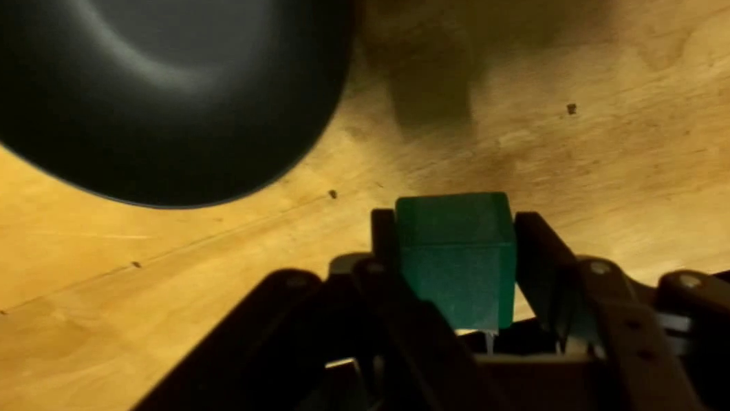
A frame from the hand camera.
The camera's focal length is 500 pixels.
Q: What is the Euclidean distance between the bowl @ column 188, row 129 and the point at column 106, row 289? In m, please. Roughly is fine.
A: The distance is about 0.17 m.
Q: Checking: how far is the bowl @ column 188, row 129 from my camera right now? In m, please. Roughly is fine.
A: Its depth is about 0.26 m.
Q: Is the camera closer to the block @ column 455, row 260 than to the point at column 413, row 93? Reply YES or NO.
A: YES.
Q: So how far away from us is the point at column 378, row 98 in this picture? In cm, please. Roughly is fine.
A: About 26 cm from the camera.
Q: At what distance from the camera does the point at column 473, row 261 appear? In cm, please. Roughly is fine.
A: Roughly 15 cm.
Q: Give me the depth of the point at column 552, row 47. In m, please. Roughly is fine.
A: Estimated at 0.24 m.
